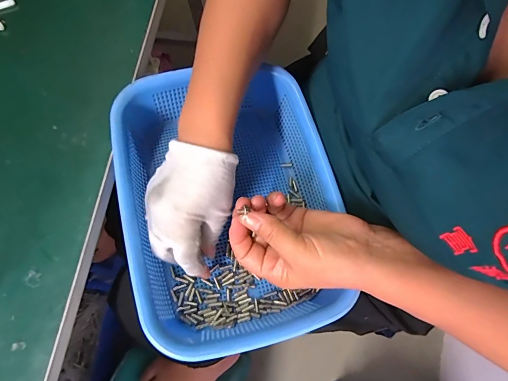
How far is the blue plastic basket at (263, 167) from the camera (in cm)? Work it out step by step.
Edge pixels: (189, 68), (236, 354)
True size ≈ 30.9 cm
Size in pixels = √((236 - 189)² + (354 - 68)²) = 290 px
Focal length ≈ 350 px
Depth = focal length · true size / size in pixels = 350 · 30.9 / 290 = 37.3 cm
